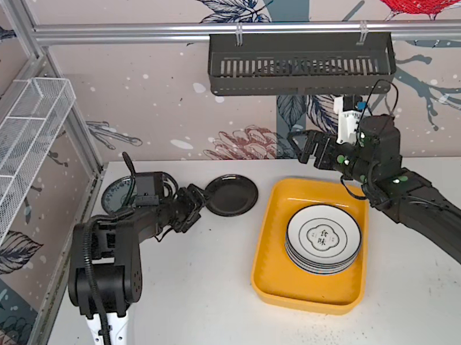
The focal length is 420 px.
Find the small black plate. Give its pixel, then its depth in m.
(229, 195), 1.134 m
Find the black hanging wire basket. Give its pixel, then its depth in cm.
(241, 63), 95.2 cm
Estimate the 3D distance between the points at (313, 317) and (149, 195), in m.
0.446
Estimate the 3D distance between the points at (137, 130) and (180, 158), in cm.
14.6
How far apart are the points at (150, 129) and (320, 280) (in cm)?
63.7
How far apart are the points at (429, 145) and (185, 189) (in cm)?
71.4
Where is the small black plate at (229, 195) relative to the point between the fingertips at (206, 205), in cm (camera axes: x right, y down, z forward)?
5.4, -2.7, 4.0
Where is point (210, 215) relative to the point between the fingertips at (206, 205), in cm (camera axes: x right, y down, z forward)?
1.0, 2.7, 0.3
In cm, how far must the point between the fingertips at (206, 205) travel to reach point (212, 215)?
3.0
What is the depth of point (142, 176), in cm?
89.6
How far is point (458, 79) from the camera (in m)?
1.074
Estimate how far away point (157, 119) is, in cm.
115.2
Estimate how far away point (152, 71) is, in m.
1.031
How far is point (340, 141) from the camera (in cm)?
77.7
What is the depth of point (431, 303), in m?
0.956
